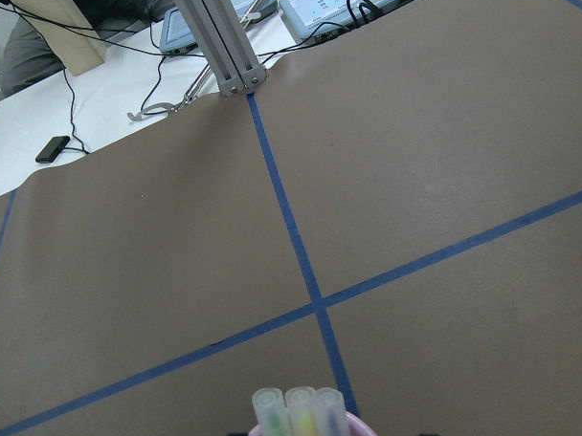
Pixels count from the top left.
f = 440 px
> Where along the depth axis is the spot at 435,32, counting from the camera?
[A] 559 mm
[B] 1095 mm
A
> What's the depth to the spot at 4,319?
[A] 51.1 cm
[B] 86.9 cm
A
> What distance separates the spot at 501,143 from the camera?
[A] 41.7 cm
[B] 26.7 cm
A
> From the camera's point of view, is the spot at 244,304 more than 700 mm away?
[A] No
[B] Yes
A
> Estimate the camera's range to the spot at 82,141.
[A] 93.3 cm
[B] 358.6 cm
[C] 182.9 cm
A
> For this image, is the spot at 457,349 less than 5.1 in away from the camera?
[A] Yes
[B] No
B
